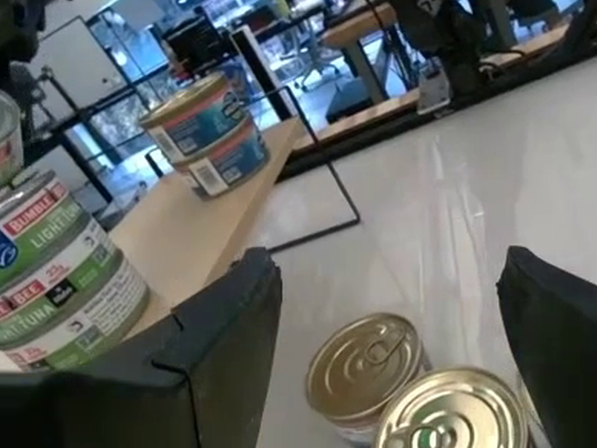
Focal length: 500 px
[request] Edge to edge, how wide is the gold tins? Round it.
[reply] 8 centimeters
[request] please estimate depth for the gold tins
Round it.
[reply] 33 centimeters
